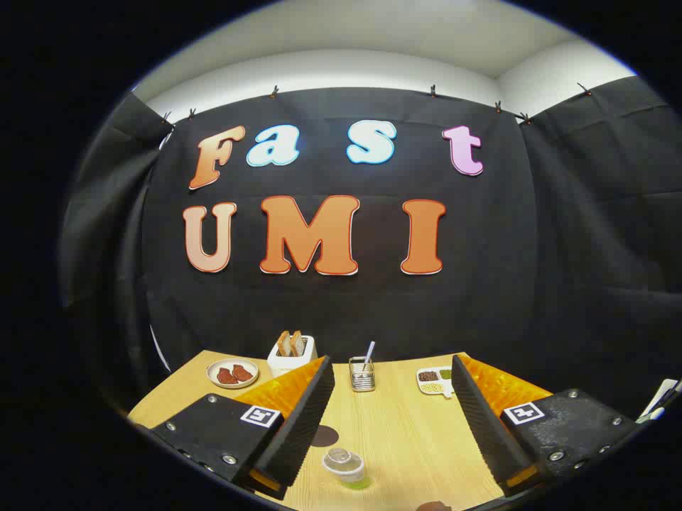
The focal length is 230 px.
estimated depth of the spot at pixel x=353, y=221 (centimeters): 76.7
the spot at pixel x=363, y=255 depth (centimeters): 76.5
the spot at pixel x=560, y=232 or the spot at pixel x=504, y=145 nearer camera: spot at pixel x=560, y=232
